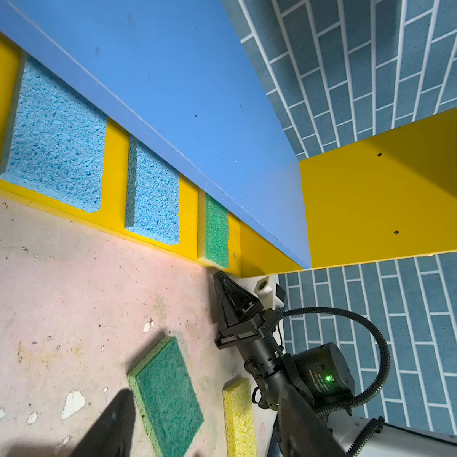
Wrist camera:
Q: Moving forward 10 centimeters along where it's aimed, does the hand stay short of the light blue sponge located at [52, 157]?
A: yes
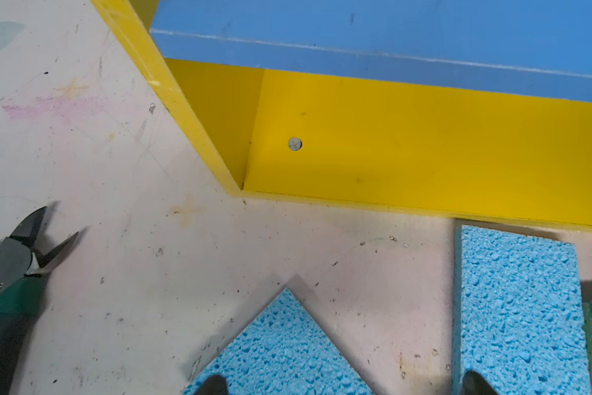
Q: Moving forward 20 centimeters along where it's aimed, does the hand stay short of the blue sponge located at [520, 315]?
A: no
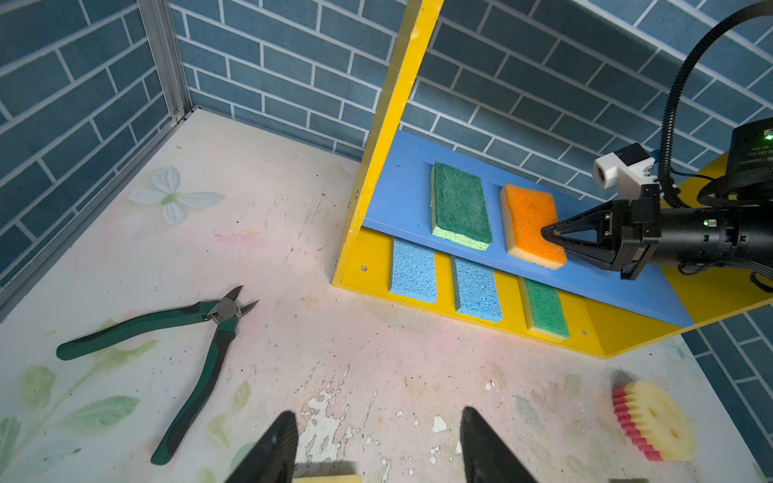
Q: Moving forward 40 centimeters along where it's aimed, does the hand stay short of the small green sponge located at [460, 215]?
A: no
